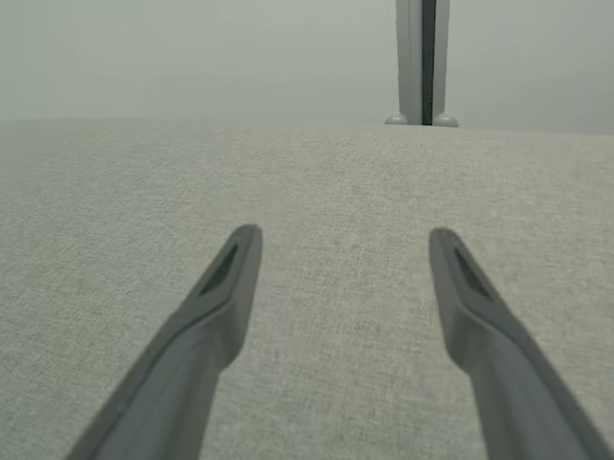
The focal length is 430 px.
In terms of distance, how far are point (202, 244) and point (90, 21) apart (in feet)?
2.301

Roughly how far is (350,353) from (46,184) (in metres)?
0.303

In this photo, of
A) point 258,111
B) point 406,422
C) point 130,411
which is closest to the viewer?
point 130,411

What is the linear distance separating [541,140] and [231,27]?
0.529 metres

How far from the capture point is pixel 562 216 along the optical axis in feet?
0.762

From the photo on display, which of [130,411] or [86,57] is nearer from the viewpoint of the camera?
[130,411]

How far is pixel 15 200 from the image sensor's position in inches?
13.65

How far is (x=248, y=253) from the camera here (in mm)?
99

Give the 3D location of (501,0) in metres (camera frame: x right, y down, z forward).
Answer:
(0.253, -0.303, 0.526)

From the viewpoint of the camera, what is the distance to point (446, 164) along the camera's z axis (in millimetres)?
303

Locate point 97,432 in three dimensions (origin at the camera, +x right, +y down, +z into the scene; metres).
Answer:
(-0.030, 0.029, 0.065)

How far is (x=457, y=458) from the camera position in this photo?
144 millimetres

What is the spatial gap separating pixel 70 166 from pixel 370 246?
291 millimetres

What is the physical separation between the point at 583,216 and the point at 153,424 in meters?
0.247

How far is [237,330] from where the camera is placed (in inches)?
3.62

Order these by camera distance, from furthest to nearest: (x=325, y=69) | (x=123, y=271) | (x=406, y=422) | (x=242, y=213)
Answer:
(x=325, y=69) → (x=242, y=213) → (x=123, y=271) → (x=406, y=422)

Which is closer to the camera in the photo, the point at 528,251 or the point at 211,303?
the point at 211,303

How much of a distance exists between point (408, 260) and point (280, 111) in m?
0.573

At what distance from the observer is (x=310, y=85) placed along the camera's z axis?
692mm

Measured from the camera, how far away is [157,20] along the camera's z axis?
0.717 m

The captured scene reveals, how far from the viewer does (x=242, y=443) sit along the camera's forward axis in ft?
0.535

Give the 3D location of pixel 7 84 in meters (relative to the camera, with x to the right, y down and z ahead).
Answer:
(-0.625, -0.307, 0.932)

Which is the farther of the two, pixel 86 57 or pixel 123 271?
pixel 86 57
